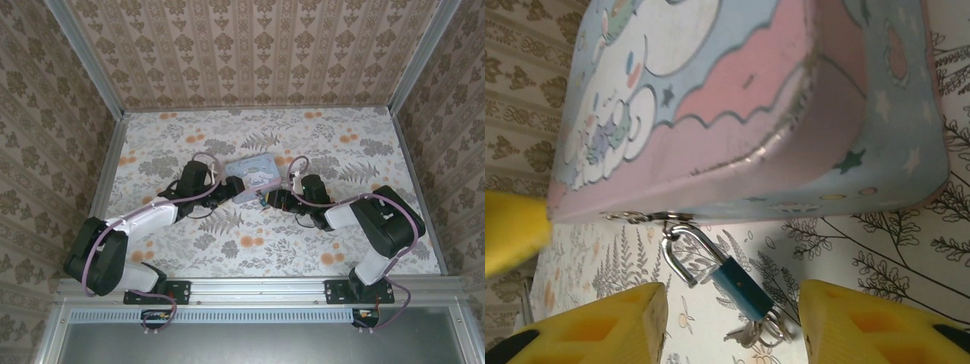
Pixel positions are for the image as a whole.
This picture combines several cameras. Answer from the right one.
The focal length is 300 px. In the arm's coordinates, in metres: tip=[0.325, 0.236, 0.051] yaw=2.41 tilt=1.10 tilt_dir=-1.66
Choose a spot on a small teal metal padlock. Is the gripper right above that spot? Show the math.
Small teal metal padlock: pixel (741, 284)
Spot straight below the gripper: (805, 292)
Error right in the image ~ -0.012 m
Error up in the image ~ 0.003 m
Image right, in the arm's axes = (cos(yaw), sin(yaw)) = (cos(2.41), sin(2.41)) = (-0.744, 0.668)
Image up, in the arm's axes = (-sin(yaw), cos(yaw)) = (-0.668, -0.744)
Move = error right * image right + error up * image up = -0.012 * (-0.744, 0.668) + 0.003 * (-0.668, -0.744) = (0.007, -0.010) m
Target = tip + move = (0.325, 0.236) + (0.007, -0.010) = (0.332, 0.226) m
Length of the move = sqrt(0.007**2 + (-0.010)**2) = 0.012 m
Lined up (within 0.02 m)? 0.012 < 0.02, so yes
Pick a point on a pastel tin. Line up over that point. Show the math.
Pastel tin: pixel (750, 99)
Spot straight below the gripper: (805, 292)
Error right in the image ~ 0.049 m (measured parallel to the ground, though from here the point appears left of the landing spot)
Error up in the image ~ 0.028 m
Image right, in the arm's axes = (cos(yaw), sin(yaw)) = (cos(2.41), sin(2.41)) = (-0.744, 0.668)
Image up, in the arm's axes = (-sin(yaw), cos(yaw)) = (-0.668, -0.744)
Move = error right * image right + error up * image up = 0.049 * (-0.744, 0.668) + 0.028 * (-0.668, -0.744) = (-0.055, 0.012) m
Target = tip + move = (0.325, 0.236) + (-0.055, 0.012) = (0.270, 0.248) m
Length of the move = sqrt((-0.055)**2 + 0.012**2) = 0.056 m
Lined up already (within 0.02 m)? 0.056 >= 0.02, so no
